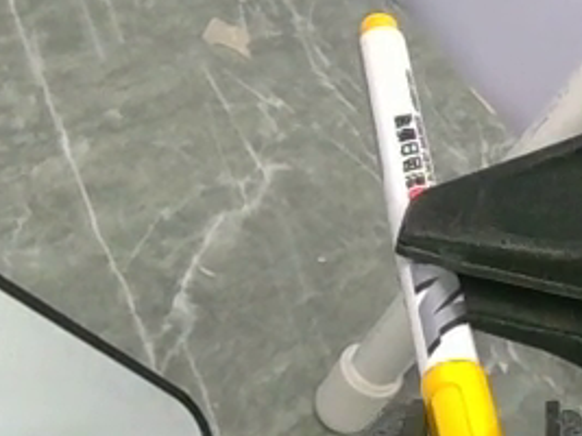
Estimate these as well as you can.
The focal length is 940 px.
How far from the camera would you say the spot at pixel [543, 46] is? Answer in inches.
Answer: 31.9 inches
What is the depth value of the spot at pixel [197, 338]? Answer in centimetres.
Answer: 52.1 centimetres
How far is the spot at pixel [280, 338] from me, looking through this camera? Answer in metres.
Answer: 0.543 metres
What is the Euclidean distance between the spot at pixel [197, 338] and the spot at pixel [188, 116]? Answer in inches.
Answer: 7.0 inches
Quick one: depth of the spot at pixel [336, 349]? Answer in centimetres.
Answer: 55.2 centimetres
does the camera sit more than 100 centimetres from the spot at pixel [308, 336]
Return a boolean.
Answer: false
